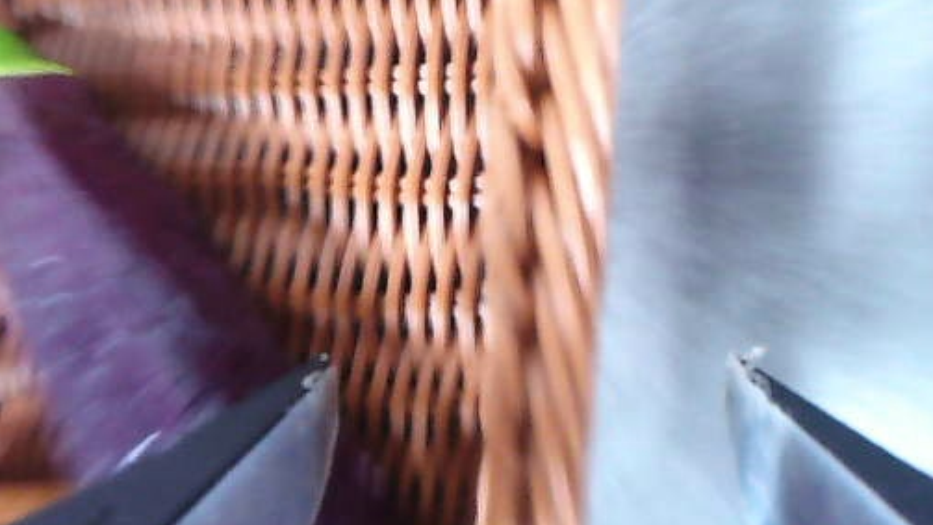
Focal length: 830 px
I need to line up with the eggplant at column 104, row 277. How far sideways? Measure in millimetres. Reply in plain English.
Taken left-right from the claw, the eggplant at column 104, row 277 is located 76 mm to the left.
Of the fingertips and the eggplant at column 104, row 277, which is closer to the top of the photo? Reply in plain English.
The eggplant at column 104, row 277 is closer to the top edge than the fingertips.
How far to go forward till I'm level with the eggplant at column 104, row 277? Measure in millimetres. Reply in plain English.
Depth-wise, along the approach, the eggplant at column 104, row 277 lies in front of the fingers by 15 mm.
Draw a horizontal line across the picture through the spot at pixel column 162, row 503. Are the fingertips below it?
No.
